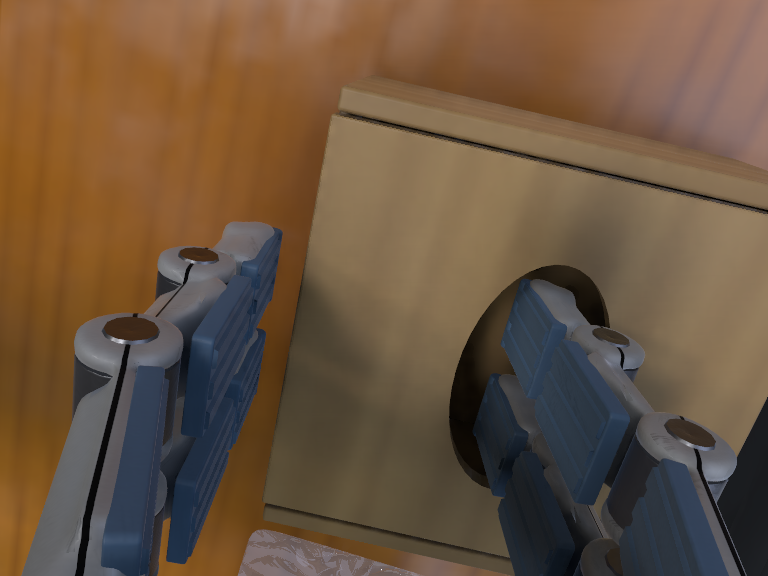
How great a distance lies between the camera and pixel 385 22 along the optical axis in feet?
0.647

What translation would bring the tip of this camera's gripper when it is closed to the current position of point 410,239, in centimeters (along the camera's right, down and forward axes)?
(0.6, -3.1, -0.1)

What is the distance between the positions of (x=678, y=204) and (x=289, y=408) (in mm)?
107

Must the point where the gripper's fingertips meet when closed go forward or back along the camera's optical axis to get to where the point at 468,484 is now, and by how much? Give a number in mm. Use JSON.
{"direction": "forward", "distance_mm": 22}

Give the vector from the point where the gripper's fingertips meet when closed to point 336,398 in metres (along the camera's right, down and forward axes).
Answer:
(-0.013, 0.009, 0.016)

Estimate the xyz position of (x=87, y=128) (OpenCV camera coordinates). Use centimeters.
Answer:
(-10.2, -5.5, 21.6)

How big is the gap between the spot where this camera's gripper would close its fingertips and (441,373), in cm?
1.8

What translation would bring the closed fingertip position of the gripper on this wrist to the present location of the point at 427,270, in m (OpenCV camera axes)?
(0.010, -0.024, 0.002)

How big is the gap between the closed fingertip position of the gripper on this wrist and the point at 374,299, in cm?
1.8

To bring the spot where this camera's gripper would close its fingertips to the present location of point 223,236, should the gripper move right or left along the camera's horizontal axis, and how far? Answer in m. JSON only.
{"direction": "left", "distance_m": 0.037}

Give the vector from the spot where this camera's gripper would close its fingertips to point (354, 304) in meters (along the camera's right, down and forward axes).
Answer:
(-0.007, -0.016, 0.006)

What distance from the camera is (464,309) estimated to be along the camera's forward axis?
5.99 inches

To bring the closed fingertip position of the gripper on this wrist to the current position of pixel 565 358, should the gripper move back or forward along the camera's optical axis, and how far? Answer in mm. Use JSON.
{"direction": "back", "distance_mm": 24}

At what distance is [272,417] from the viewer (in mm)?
252

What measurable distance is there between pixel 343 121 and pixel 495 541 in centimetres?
12.1

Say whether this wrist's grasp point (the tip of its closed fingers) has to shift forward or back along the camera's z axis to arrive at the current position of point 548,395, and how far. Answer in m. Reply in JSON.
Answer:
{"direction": "back", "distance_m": 0.021}

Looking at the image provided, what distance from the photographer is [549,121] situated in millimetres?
175

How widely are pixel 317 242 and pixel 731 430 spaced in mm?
114

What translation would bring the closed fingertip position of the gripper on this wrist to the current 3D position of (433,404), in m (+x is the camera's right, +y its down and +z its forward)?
(0.013, 0.010, 0.014)

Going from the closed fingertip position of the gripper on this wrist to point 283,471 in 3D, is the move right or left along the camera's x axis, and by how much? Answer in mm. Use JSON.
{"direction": "left", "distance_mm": 28}
